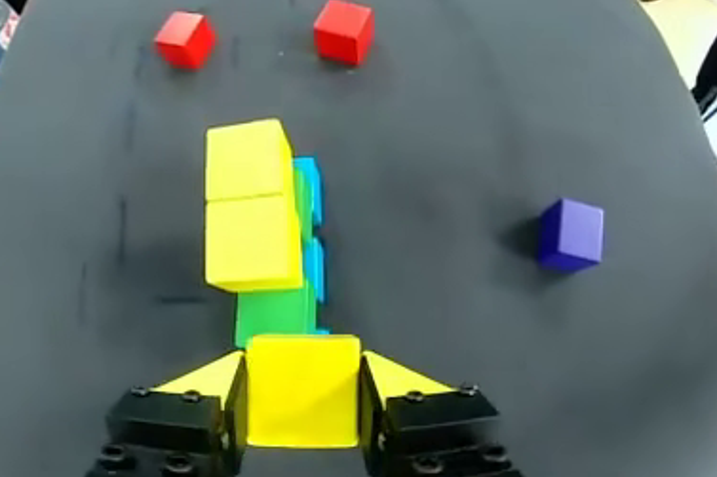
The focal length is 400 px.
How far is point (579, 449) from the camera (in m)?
0.161
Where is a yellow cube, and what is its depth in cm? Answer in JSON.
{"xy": [303, 379], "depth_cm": 10.8}
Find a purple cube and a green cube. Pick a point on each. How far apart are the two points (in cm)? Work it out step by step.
Purple cube: at (573, 227), depth ≈ 17.6 cm
Green cube: at (272, 310), depth ≈ 15.9 cm
Difference in the image plane ≈ 15.8 cm
Depth difference = 17.6 − 15.9 = 1.7 cm
Distance = √(difference in the image plane² + depth difference²) = √(15.8² + 1.7²) = 15.9 cm
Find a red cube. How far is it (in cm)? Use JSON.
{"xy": [189, 37], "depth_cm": 25.6}
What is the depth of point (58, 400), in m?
0.218
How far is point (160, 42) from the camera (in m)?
0.260
